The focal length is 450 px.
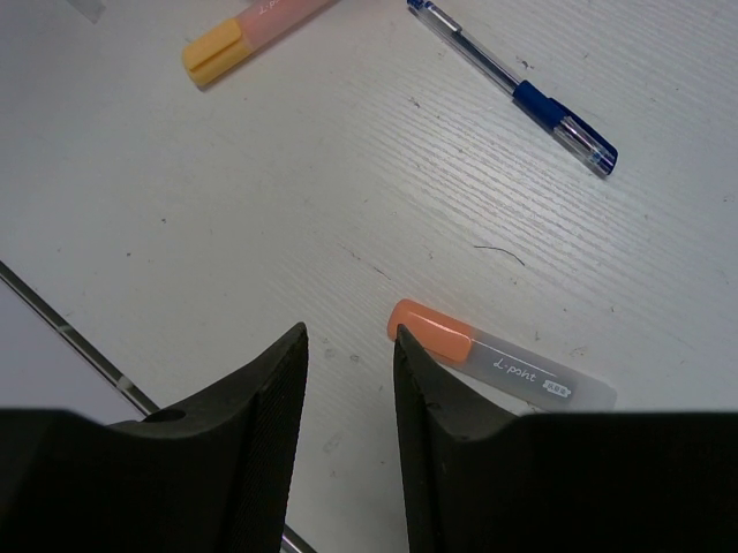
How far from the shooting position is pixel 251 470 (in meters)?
0.077

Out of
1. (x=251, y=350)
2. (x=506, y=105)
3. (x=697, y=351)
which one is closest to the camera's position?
(x=697, y=351)

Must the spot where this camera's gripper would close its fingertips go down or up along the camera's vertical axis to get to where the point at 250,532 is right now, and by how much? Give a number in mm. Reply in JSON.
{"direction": "down", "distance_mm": 27}

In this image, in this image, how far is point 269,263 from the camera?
27.6 cm

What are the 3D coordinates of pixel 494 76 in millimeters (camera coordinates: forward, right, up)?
(246, 68, 113)

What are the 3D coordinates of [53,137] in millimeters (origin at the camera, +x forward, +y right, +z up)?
(323, -228, 106)

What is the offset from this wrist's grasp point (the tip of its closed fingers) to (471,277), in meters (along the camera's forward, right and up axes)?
(0.096, 0.061, 0.020)

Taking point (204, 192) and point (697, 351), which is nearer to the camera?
point (697, 351)

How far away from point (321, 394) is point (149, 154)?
19.7cm

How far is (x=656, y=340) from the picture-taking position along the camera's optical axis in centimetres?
22.2

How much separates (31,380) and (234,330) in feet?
0.539

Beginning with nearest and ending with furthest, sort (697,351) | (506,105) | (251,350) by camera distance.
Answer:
(697,351), (506,105), (251,350)

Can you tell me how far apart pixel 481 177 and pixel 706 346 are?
138 millimetres

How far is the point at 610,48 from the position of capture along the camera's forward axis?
0.232 metres

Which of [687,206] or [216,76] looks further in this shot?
[216,76]

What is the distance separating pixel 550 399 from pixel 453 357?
51mm

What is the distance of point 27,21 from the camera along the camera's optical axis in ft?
1.092

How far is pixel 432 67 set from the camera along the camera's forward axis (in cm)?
25.5

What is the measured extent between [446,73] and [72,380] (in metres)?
0.314

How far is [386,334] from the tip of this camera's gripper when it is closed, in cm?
10.8

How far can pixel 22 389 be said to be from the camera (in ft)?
1.042

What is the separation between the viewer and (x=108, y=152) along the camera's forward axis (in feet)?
1.017

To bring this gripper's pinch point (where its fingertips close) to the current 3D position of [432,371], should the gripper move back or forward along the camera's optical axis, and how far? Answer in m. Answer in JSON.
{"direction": "back", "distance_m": 0.047}

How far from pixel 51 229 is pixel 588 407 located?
366mm

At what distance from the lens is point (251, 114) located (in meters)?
0.283

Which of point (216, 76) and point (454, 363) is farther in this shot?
point (216, 76)

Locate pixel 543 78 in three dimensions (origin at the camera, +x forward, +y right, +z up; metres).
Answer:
(0.240, 0.093, 0.110)
